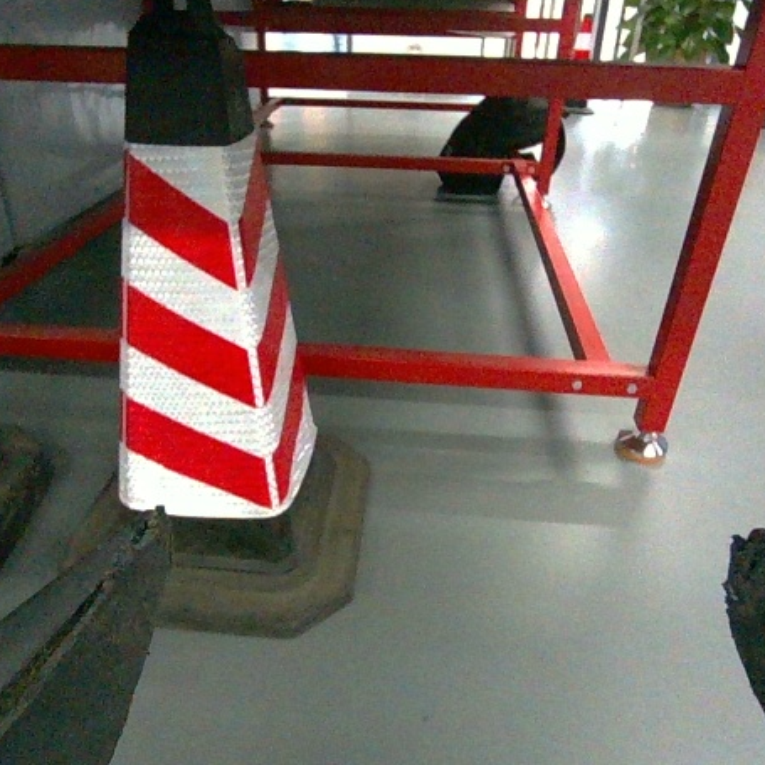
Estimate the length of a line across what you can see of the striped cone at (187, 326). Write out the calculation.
Physical span ≈ 19.7 cm
Opposite edges: (123, 326), (293, 326)
Span in the image = 293 - 123 = 170 px
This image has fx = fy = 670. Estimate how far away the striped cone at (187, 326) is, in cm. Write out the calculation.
Depth = focal length × physical span / span in the image = 670 × 19.7 / 170 = 77.6 cm
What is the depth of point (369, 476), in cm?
99.1
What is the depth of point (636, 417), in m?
1.046
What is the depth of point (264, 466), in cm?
75.9
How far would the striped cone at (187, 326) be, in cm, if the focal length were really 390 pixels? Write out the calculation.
Depth = focal length × physical span / span in the image = 390 × 19.7 / 170 = 45.2 cm
